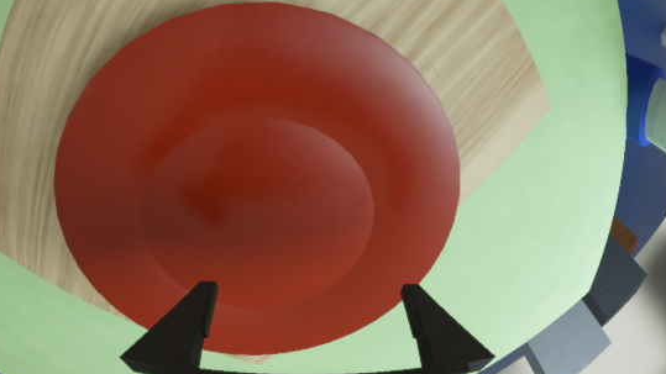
Operator: The plate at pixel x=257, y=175: still ahead of the fingertips after they advance 7.6 cm in the direction they face?
A) Yes B) No
Robot: B
Operator: Compute the lateral displacement of the plate from the center of the fingertips.
A) left: 2.5 cm B) right: 2.5 cm
Robot: A
Operator: Depth reading at pixel x=244, y=27?
A) 8.6 cm B) 4.8 cm
Robot: A
Operator: Before grasping pixel x=244, y=27, does the gripper need to go left?
A) Yes B) No
Robot: A
Operator: Report fingertip-to-pixel x=260, y=58 range.
A) 10.5 cm B) 6.5 cm C) 4.0 cm
Robot: A
Operator: How far from the tips of my gripper is pixel x=32, y=227?
A) 18.3 cm B) 8.5 cm
Robot: A
